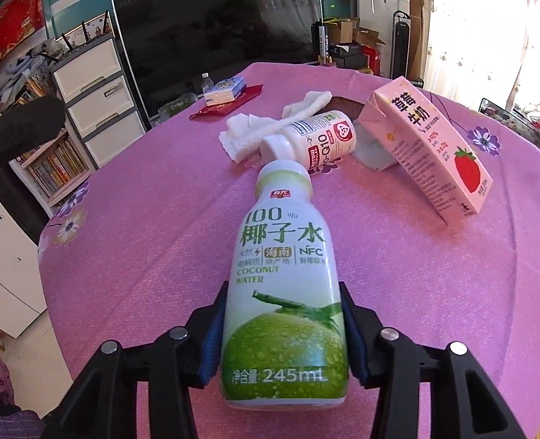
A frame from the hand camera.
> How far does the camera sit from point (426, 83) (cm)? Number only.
190.0
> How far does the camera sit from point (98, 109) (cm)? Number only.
81.8
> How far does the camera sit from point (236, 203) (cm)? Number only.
20.9
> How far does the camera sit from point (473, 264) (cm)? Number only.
13.5
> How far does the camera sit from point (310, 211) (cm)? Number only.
12.3
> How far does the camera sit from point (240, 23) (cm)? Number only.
117.2
